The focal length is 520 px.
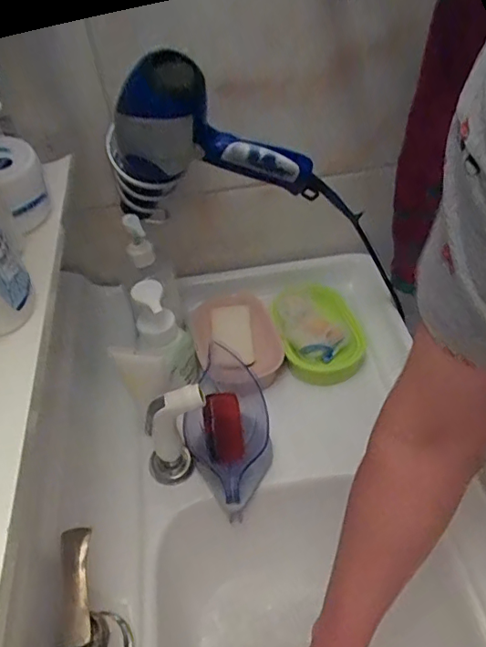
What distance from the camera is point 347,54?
59.9 cm

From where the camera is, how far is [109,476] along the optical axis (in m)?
0.58

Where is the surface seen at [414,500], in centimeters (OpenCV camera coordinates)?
(13.4, 13.8, 40.0)

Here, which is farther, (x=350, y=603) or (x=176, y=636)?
(x=176, y=636)

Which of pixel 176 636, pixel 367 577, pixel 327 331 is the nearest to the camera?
pixel 367 577

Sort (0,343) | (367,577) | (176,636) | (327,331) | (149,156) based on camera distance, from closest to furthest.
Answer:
1. (0,343)
2. (367,577)
3. (149,156)
4. (176,636)
5. (327,331)

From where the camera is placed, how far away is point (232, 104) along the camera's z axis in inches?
21.35

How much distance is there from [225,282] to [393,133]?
30.1cm

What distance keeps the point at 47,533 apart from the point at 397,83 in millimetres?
650

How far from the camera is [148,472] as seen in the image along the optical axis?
1.975 feet

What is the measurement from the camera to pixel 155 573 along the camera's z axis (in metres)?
0.55

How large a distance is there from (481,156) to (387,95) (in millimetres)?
421

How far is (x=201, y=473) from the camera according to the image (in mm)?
602

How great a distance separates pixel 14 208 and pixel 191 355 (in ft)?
0.98

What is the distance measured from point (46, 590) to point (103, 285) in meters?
0.41

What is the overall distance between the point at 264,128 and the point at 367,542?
44.6 centimetres

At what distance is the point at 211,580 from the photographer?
57.0 centimetres

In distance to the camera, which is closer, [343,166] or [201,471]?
[201,471]

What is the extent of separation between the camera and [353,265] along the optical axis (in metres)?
0.74

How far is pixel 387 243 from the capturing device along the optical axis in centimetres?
73.7

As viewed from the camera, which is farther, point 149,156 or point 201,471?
point 201,471

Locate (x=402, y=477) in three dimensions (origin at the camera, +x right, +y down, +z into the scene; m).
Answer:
(0.124, 0.120, 0.400)

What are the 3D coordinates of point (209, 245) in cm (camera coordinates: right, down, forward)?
(-4.6, -10.6, 70.4)
